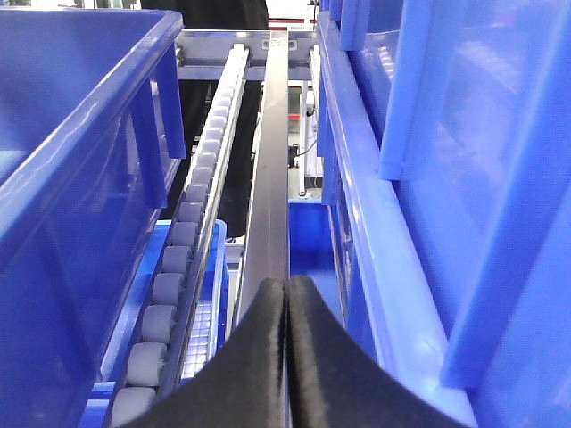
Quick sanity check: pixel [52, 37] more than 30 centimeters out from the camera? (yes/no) yes
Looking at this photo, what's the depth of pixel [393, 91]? 18 centimeters.
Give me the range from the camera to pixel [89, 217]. Maybe 27 centimeters.
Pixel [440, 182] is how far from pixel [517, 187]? Roughly 7 centimeters in a straight line.
